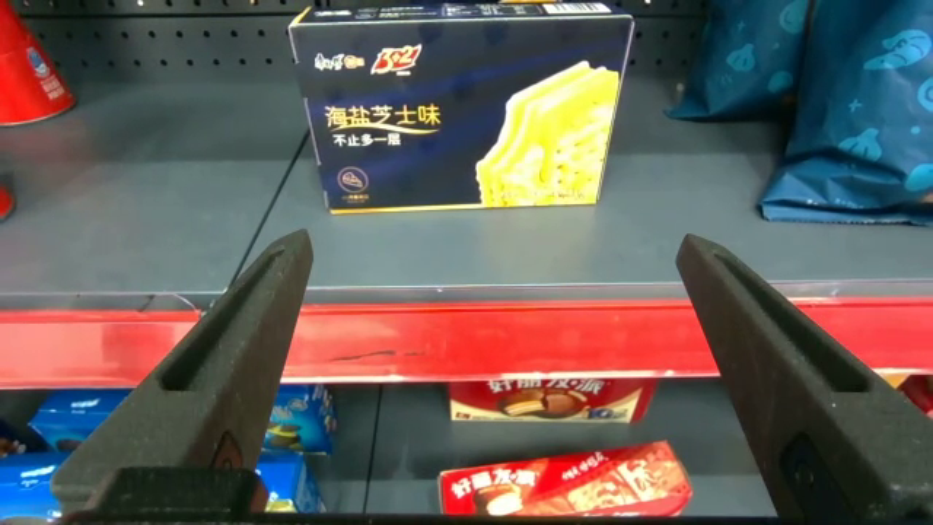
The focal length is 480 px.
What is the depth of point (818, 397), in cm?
7.5
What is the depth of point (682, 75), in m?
0.495
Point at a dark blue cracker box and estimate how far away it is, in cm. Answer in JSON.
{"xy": [459, 108], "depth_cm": 28.3}
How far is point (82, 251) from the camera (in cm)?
28.1
